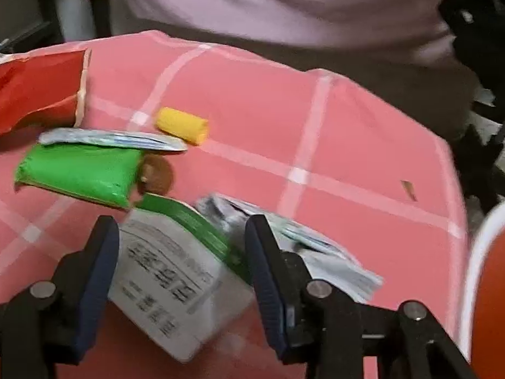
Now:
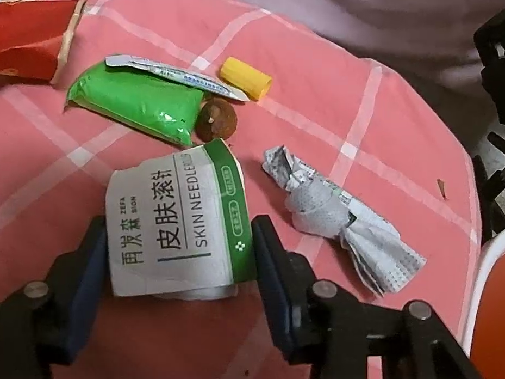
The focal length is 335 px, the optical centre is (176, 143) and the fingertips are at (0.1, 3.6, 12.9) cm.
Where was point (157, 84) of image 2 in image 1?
[90, 153]
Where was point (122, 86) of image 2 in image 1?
[59, 161]
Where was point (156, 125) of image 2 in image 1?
[93, 193]
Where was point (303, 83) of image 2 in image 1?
[244, 115]
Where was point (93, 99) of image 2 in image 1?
[35, 178]
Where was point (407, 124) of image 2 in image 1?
[362, 131]
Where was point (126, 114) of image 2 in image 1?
[65, 187]
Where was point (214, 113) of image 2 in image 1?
[147, 171]
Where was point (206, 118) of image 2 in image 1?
[140, 178]
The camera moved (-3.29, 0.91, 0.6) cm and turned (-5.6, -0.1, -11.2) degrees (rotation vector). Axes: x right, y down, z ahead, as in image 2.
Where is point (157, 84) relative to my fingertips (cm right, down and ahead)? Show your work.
Match in image 1: (90, 153)
Lens distortion: small
With the camera's turn undone = (90, 153) rotated by (5.6, 0.1, 11.2) degrees = (93, 103)
Disparity in x = 93 - 157 = -64 px
Pixels from centre = 93 - 176 = -83 px
Depth = (focal length * move right - pixels from centre * move ahead) / disparity = (335 * (-3.29) - (-83) * 0.6) / (-64) = (-1102.15 - (-49.8)) / (-64) = -1052.35 / (-64) = 16.4 cm
Right of the camera = (x - centre x) * depth / focal length = (157 - 176) * 16.4 / 335 = -0.9 cm
Down from the camera = (y - centre y) * depth / focal length = (84 - 143) * 16.4 / 335 = -2.9 cm
Offset = (right, down, depth) - fingertips = (-0.9, -2.9, 16.4) - (0.1, 3.6, 12.9) = (-1.0, -6.5, 3.5) cm
Would the fingertips close on that exact spot? no
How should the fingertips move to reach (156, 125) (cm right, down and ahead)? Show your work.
Match in image 1: (93, 193)
Lens distortion: small
With the camera's turn undone = (93, 193) rotated by (5.6, 0.1, 11.2) degrees = (89, 143)
Disparity in x = 89 - 156 = -67 px
Pixels from centre = 89 - 176 = -87 px
Depth = (focal length * move right - pixels from centre * move ahead) / disparity = (335 * (-3.29) - (-87) * 0.6) / (-67) = (-1102.15 - (-52.2)) / (-67) = -1049.95 / (-67) = 15.7 cm
Right of the camera = (x - centre x) * depth / focal length = (156 - 176) * 15.7 / 335 = -0.9 cm
Down from the camera = (y - centre y) * depth / focal length = (125 - 143) * 15.7 / 335 = -0.8 cm
Offset = (right, down, depth) - fingertips = (-0.9, -0.8, 15.7) - (0.1, 3.6, 12.9) = (-1.0, -4.4, 2.8) cm
Would the fingertips close on that exact spot? no
